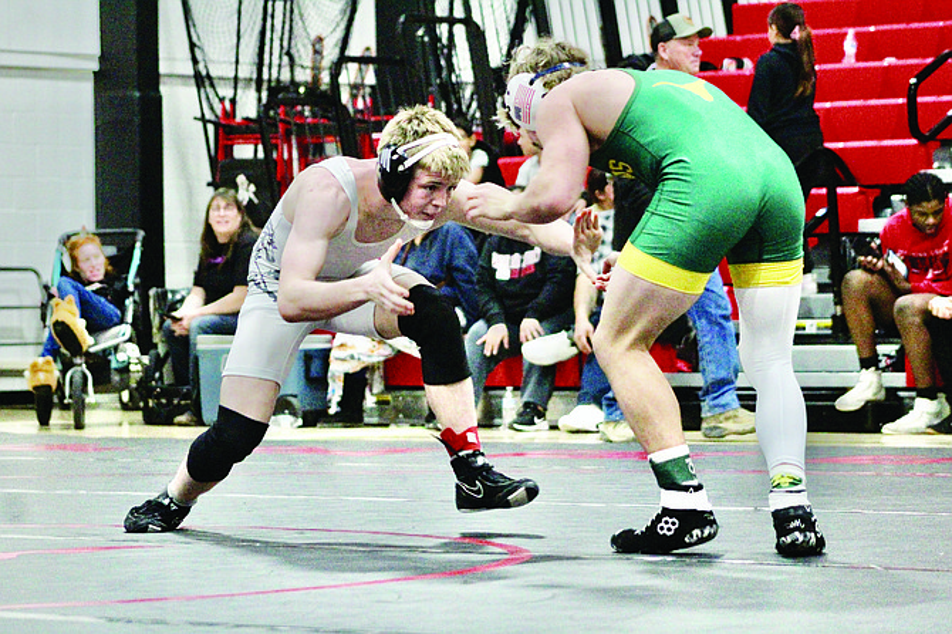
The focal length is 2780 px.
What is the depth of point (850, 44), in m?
19.723
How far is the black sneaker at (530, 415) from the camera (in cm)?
1443.0
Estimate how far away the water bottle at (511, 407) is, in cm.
1514.7
